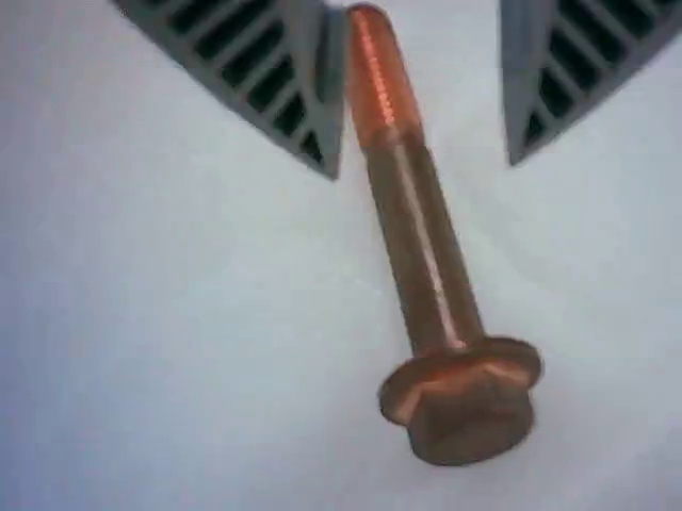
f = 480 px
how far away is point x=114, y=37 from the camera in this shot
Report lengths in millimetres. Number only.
133
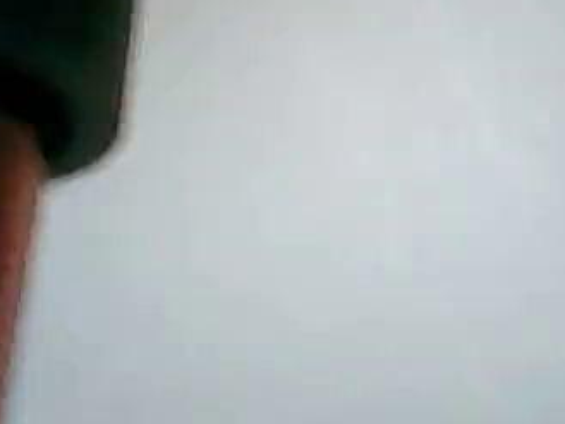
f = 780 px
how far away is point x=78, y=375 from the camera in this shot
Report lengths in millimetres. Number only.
243
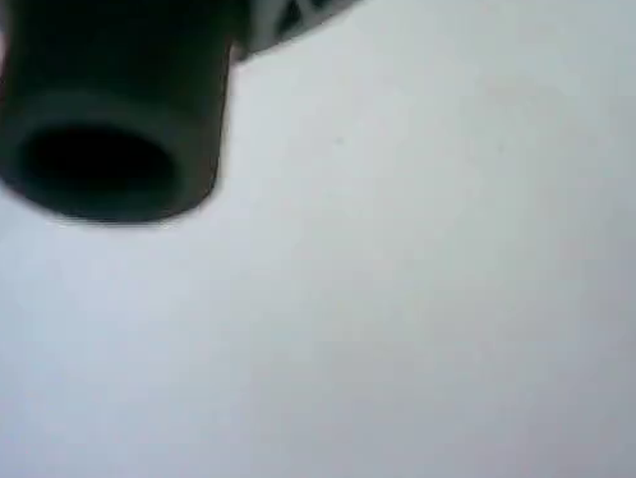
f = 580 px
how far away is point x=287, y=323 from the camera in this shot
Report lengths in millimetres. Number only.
240
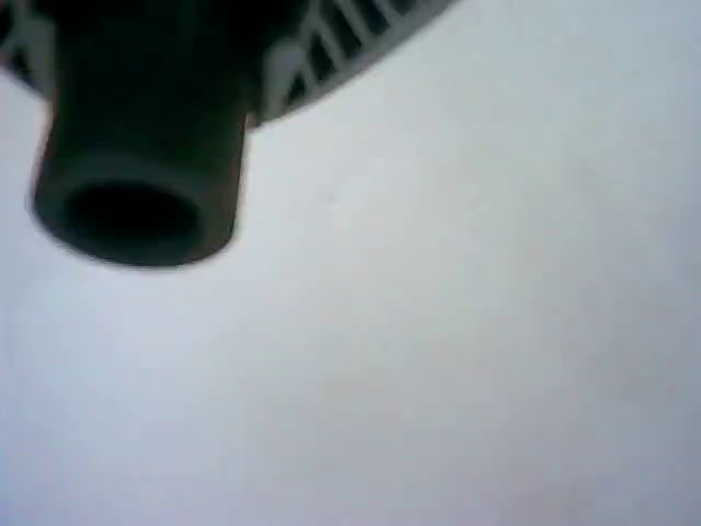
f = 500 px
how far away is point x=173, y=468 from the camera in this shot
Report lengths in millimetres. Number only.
266
